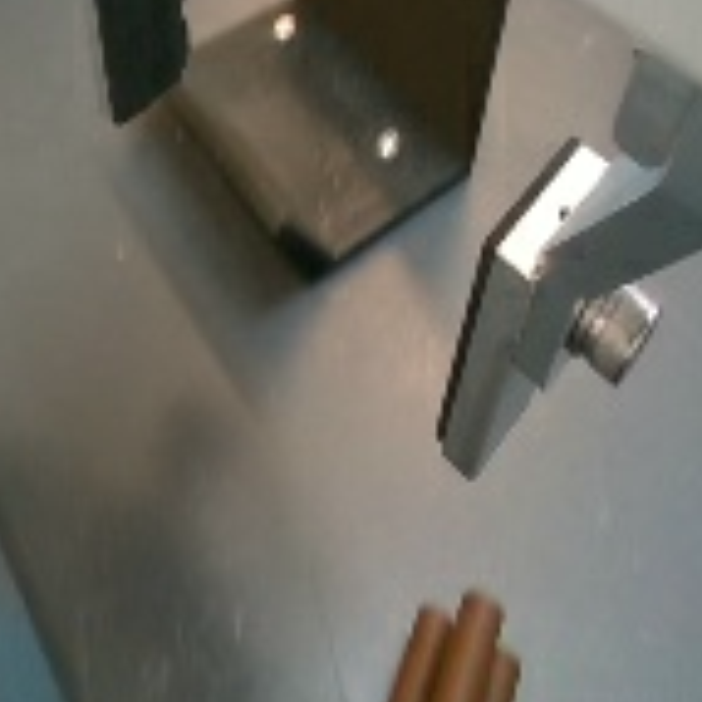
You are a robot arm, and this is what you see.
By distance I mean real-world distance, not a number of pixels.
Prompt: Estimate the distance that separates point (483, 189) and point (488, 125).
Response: 3.3cm

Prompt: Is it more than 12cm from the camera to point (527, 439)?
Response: Yes

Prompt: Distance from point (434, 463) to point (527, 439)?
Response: 3.5cm

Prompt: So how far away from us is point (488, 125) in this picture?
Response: 36.2cm

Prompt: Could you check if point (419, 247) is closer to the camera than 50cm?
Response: Yes

